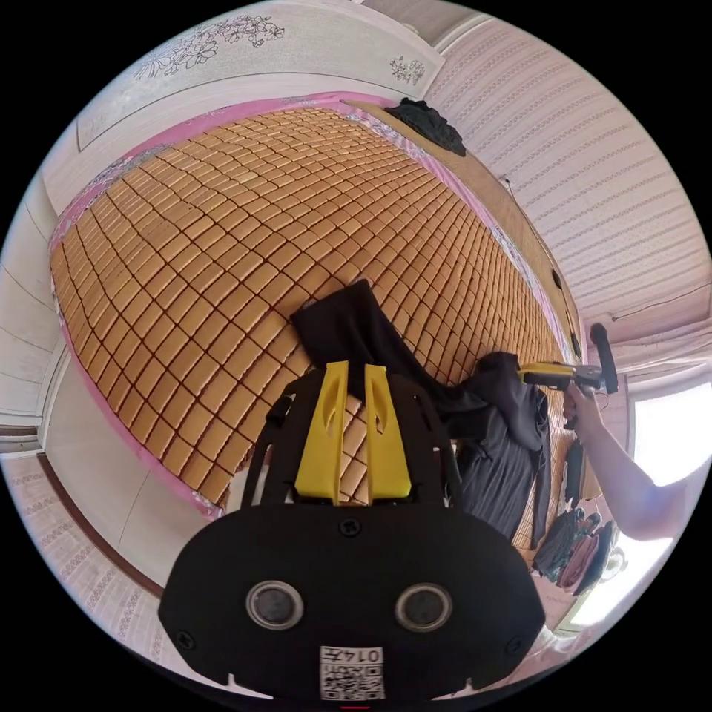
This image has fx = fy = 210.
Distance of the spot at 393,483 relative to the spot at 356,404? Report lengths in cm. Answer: 19.9cm
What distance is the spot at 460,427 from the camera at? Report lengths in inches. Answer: 11.6in
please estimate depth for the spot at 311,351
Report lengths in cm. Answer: 24.5cm
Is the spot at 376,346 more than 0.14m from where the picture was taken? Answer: yes
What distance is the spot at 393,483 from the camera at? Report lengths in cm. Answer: 6.2cm
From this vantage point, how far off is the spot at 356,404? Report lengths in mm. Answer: 261mm
